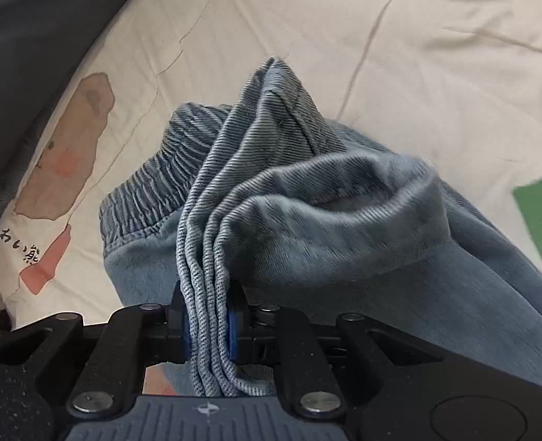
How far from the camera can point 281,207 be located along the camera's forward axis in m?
0.120

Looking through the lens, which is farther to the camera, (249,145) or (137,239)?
(137,239)

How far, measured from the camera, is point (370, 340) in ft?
0.269

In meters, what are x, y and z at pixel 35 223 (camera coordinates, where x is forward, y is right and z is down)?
(0.402, -0.282, 0.007)

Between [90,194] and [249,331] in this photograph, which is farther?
[90,194]

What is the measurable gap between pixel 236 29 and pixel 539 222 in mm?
283

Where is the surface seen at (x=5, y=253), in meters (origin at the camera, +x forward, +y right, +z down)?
(0.399, -0.330, 0.047)

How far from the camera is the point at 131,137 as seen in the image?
35.0 centimetres

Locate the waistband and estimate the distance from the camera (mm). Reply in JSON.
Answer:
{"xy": [142, 189], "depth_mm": 235}

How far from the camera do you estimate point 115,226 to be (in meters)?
0.239

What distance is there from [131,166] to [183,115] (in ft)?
0.556

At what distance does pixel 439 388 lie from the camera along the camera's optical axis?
2.44 inches

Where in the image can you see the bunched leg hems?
(209, 262)

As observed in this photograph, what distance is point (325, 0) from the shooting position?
0.271 m

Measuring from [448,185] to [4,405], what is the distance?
25.4cm

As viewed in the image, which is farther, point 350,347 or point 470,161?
point 470,161

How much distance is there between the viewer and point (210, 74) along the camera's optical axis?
1.028 ft

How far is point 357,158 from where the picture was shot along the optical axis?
0.434 feet

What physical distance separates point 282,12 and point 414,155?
0.158 m
